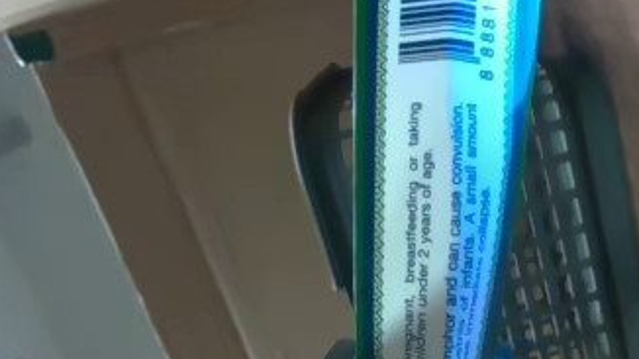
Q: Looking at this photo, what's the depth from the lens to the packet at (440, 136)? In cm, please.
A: In this image, the depth of the packet at (440, 136) is roughly 7.3 centimetres.
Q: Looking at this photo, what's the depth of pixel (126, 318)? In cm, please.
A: In this image, the depth of pixel (126, 318) is roughly 310.6 centimetres.
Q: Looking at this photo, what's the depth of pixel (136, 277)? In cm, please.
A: In this image, the depth of pixel (136, 277) is roughly 110.0 centimetres.
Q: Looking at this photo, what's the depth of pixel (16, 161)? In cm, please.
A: In this image, the depth of pixel (16, 161) is roughly 295.9 centimetres.
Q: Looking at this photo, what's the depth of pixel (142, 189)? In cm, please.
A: In this image, the depth of pixel (142, 189) is roughly 104.5 centimetres.
